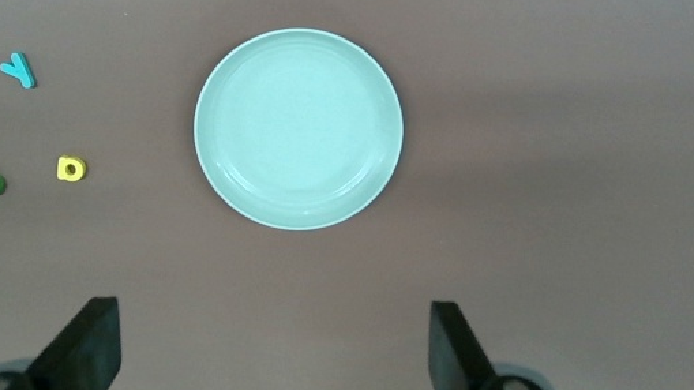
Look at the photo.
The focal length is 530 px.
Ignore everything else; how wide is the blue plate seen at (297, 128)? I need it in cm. I'd put it at 19.8 cm.
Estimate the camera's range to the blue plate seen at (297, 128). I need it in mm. I'd estimate 524 mm.
